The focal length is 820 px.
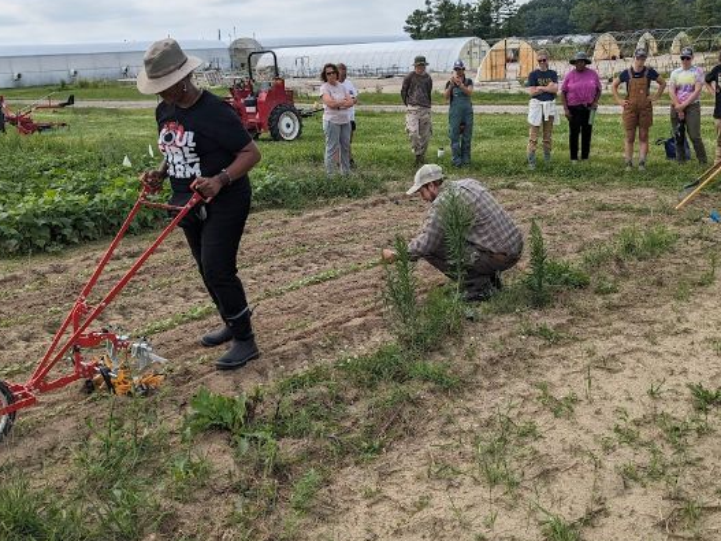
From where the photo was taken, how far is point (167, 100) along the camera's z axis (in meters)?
5.01

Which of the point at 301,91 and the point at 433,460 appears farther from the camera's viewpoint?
the point at 301,91

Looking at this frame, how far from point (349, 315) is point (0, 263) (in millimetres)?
4176

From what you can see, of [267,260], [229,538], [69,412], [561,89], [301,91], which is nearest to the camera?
[229,538]

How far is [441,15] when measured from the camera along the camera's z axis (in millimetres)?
51657

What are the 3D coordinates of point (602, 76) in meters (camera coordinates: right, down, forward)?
(8.91, -7.15, 30.02)

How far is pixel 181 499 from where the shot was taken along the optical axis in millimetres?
3920

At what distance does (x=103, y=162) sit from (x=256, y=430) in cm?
951

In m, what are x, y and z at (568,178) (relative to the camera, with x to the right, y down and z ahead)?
(2.85, -1.26, 11.22)

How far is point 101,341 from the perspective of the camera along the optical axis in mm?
4989

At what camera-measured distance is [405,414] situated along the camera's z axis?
15.2 feet

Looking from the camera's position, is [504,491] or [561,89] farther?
[561,89]

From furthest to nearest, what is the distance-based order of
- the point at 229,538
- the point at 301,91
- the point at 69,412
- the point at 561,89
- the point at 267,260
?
1. the point at 301,91
2. the point at 561,89
3. the point at 267,260
4. the point at 69,412
5. the point at 229,538

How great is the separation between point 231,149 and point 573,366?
248 cm

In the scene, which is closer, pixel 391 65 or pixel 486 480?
pixel 486 480

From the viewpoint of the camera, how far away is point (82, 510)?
386 cm

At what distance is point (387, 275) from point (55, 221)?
4636mm

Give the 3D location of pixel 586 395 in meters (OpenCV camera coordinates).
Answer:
(1.30, 0.72, 4.72)

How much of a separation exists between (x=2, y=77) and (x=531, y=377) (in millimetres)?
50361

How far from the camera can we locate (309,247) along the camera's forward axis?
837 cm

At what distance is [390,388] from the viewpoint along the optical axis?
4.92 meters

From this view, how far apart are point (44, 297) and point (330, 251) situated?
8.73 feet

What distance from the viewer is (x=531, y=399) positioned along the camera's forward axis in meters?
4.73
